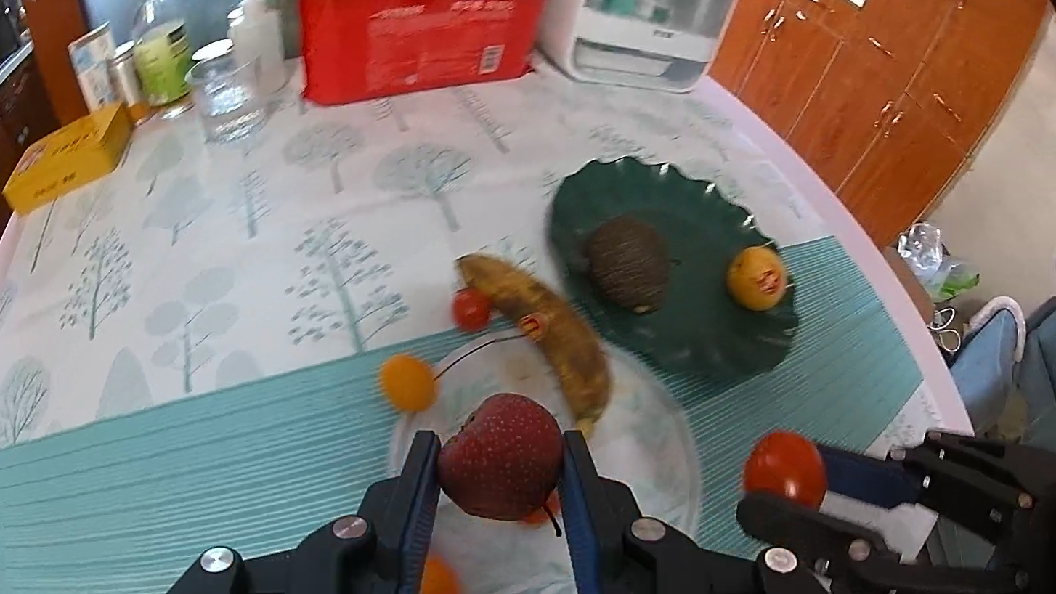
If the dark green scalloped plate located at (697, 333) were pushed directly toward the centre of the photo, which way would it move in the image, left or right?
Left
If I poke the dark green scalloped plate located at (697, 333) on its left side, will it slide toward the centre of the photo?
No
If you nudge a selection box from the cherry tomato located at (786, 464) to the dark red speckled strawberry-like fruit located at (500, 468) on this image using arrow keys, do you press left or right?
Left
